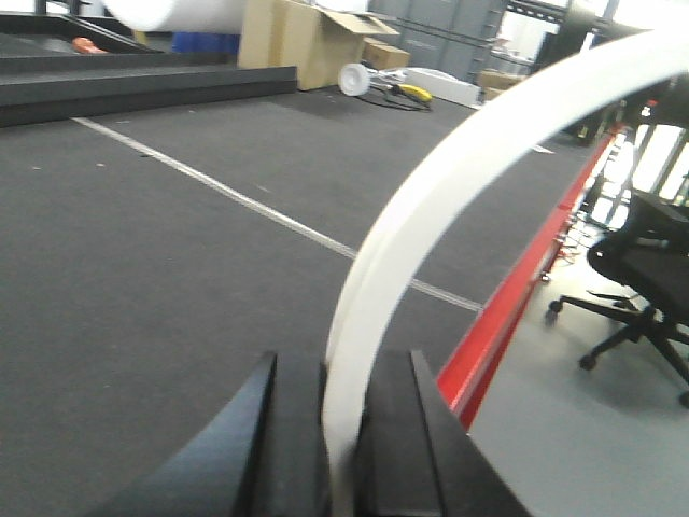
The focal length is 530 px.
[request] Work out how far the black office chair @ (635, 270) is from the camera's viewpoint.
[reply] 207.2 cm
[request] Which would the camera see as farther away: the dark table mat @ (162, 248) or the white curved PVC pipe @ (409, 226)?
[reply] the dark table mat
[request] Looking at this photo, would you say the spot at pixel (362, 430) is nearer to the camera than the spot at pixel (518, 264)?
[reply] yes
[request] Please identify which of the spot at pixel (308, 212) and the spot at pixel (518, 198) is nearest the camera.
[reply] the spot at pixel (308, 212)
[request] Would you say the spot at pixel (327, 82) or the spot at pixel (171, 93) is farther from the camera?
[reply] the spot at pixel (327, 82)
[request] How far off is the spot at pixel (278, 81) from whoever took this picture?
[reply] 161.7 cm
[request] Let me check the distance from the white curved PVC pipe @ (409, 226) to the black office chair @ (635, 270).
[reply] 229.6 cm
